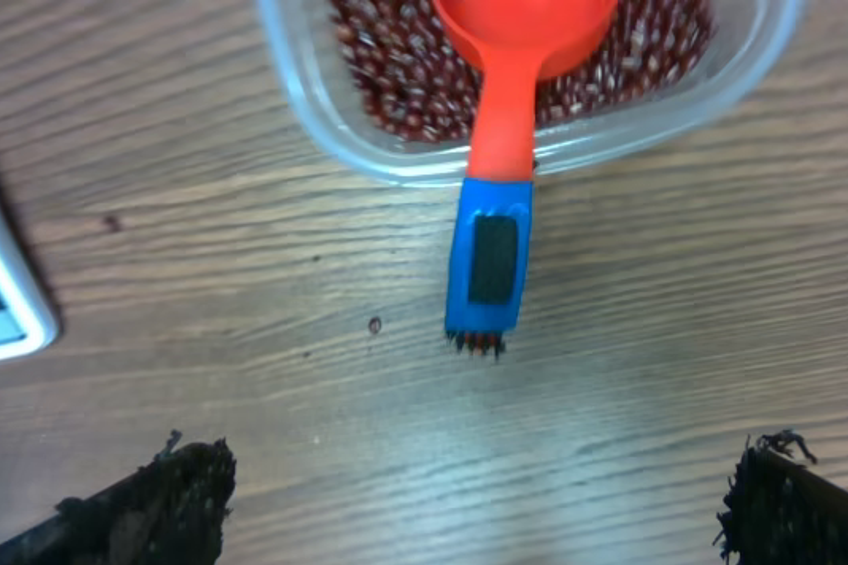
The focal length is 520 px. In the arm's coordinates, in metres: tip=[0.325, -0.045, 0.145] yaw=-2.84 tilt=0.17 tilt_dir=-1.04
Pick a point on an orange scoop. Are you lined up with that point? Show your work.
Orange scoop: at (524, 38)
Going straight down, the gripper lands at: (495, 347)
Error right in the image ≈ 0.008 m
Error up in the image ≈ 0.093 m
Image right, in the arm's axes = (cos(yaw), sin(yaw)) = (cos(-2.84), sin(-2.84)) = (-0.955, -0.297)
Image up, in the arm's axes = (-sin(yaw), cos(yaw)) = (0.297, -0.955)
Move = error right × image right + error up × image up = 0.008 × (-0.955, -0.297) + 0.093 × (0.297, -0.955) = (0.020, -0.091) m
Goal = tip + move = (0.325, -0.045) + (0.020, -0.091) = (0.345, -0.136) m
Distance to move = √(0.020² + (-0.091)²) = 0.093 m
Lined up (within 0.02 m)? 0.093 ≥ 0.02, so no
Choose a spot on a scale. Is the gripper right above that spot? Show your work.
Scale: at (19, 322)
Going straight down, the gripper lands at: (495, 347)
Error right in the image ≈ -0.236 m
Error up in the image ≈ -0.026 m, after correcting for the viewing angle (in raw pixels, the point is above the landing spot)
Image right, in the arm's axes = (cos(yaw), sin(yaw)) = (cos(-2.84), sin(-2.84)) = (-0.955, -0.297)
Image up, in the arm's axes = (-sin(yaw), cos(yaw)) = (0.297, -0.955)
Move = error right × image right + error up × image up = -0.236 × (-0.955, -0.297) + (-0.026) × (0.297, -0.955) = (0.218, 0.095) m
Goal = tip + move = (0.325, -0.045) + (0.218, 0.095) = (0.543, 0.050) m
Distance to move = √(0.218² + 0.095²) = 0.238 m
Lined up (within 0.02 m)? 0.238 ≥ 0.02, so no
